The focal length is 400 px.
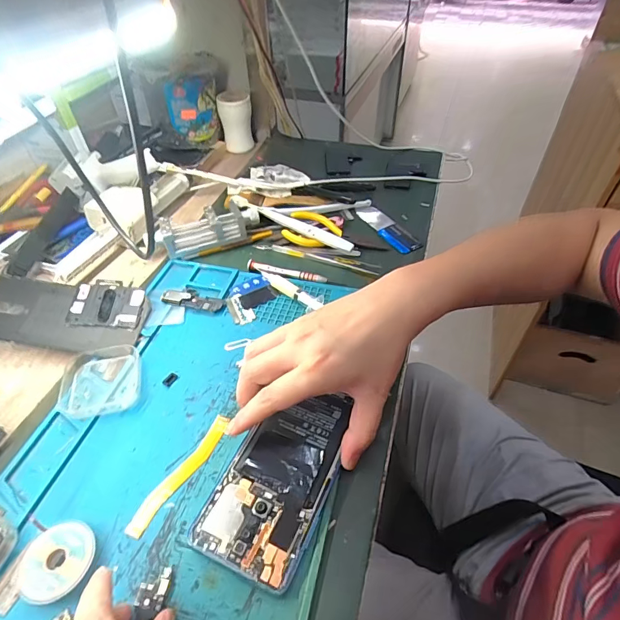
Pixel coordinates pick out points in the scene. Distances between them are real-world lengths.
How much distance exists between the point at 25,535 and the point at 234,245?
334 millimetres

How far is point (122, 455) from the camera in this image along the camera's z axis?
1.039ft

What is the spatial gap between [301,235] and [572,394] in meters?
1.076

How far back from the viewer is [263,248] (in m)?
0.497

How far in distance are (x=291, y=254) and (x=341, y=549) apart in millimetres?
320

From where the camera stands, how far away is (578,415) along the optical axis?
3.710 ft

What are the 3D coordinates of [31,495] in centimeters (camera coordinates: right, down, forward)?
(-20.6, 13.7, 29.4)

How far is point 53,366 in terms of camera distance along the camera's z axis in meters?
0.380

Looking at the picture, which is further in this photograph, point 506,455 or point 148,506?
point 506,455

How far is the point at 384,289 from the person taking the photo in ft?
1.012

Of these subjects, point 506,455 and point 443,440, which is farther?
point 443,440

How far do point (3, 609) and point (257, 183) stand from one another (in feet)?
1.622

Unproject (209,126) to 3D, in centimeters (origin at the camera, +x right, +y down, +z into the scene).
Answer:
(-16.2, -29.4, 64.1)

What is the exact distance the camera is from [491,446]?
1.799ft

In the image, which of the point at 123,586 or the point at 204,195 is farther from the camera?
the point at 204,195

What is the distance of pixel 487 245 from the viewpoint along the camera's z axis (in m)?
0.342

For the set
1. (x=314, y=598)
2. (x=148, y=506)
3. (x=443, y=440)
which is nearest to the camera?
(x=314, y=598)

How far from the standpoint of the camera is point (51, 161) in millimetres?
596

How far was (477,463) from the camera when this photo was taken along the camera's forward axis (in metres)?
0.542

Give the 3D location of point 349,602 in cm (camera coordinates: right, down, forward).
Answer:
(2.5, 18.1, 24.6)

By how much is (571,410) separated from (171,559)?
47.90 inches

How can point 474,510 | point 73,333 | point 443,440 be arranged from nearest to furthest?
point 73,333
point 474,510
point 443,440

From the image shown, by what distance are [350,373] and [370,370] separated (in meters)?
0.016
